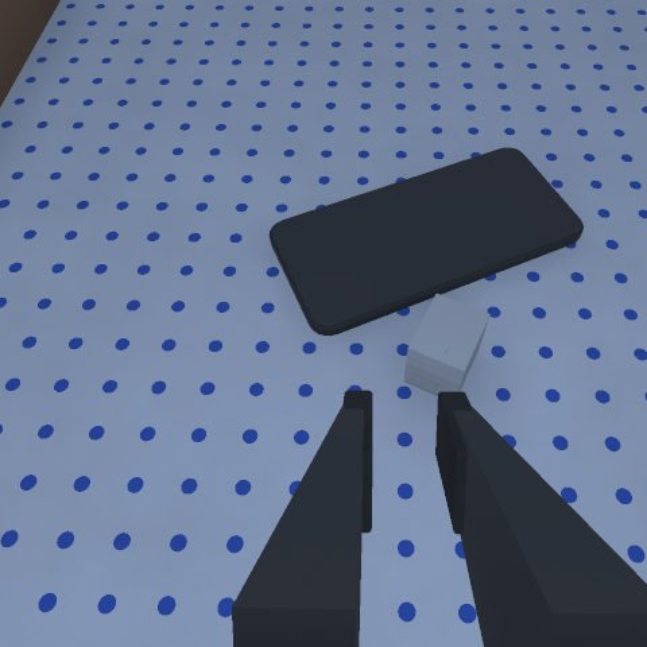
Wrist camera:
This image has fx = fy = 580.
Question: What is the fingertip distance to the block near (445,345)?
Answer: Approx. 8.8 cm.

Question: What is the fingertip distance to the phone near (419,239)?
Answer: Approx. 16.4 cm.

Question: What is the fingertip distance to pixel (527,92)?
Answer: Approx. 30.6 cm.

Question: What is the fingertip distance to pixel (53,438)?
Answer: Approx. 17.9 cm.

